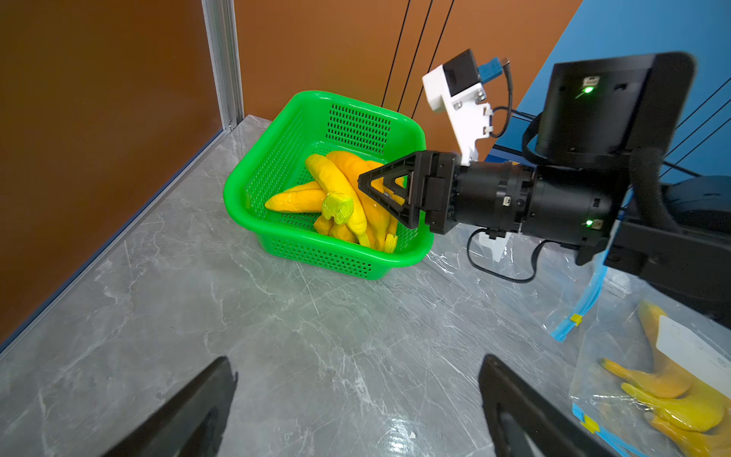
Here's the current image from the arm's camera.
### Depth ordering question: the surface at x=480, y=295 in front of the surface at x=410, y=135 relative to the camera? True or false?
true

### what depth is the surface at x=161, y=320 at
28.6 centimeters

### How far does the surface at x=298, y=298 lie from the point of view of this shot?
33.4 centimeters

